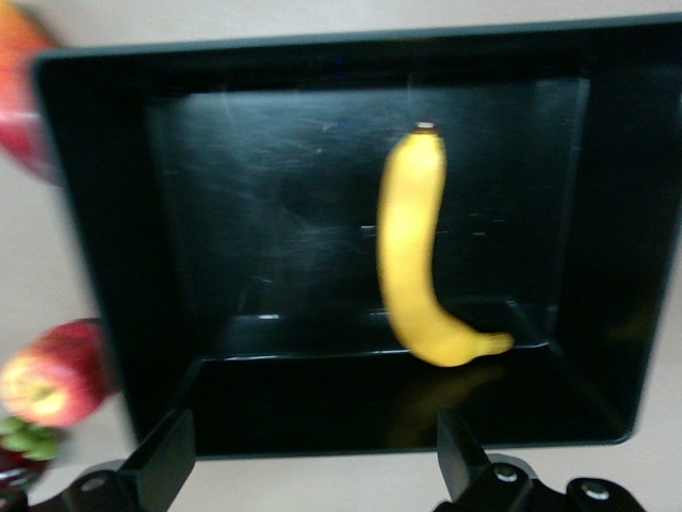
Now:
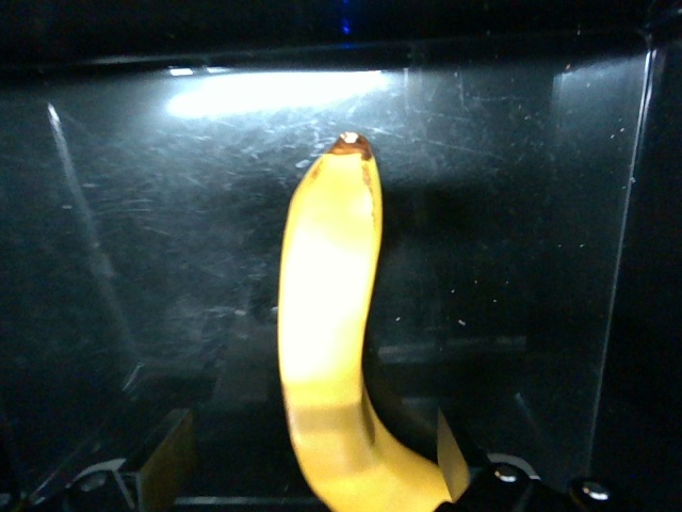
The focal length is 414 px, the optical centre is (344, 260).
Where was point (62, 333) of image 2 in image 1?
[233, 244]
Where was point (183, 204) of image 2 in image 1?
[319, 162]
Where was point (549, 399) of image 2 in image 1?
[528, 282]
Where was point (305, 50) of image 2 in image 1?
[397, 75]
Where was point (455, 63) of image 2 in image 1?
[480, 83]
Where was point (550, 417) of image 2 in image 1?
[529, 294]
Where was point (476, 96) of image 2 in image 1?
[491, 101]
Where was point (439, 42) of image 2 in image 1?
[471, 71]
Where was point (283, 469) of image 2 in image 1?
[365, 332]
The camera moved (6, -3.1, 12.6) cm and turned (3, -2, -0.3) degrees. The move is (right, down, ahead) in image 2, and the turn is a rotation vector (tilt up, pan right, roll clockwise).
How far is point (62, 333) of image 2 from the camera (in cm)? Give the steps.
In image 1: (233, 244)
Lens distortion: small
Corrected for the turn = (233, 244) rotated by (-3, 2, 0.3) degrees = (248, 265)
Parallax in x = 248 − 62 = 186 px
Pixels from centre = 248 − 344 = -96 px
Depth = (focal length × move right − pixels from centre × move ahead) / parallax = (414 × 6 − (-96) × 12.6) / 186 = (2484 − (-1209.6)) / 186 = 3693.6 / 186 = 19.9 cm
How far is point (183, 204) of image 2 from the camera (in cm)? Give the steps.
In image 1: (319, 162)
Lens distortion: small
Corrected for the turn = (319, 162) rotated by (-3, 2, 0.3) degrees = (334, 185)
Parallax in x = 334 − 183 = 151 px
Pixels from centre = 334 − 344 = -10 px
Depth = (focal length × move right − pixels from centre × move ahead) / parallax = (414 × 6 − (-10) × 12.6) / 151 = (2484 − (-126)) / 151 = 2610 / 151 = 17.3 cm
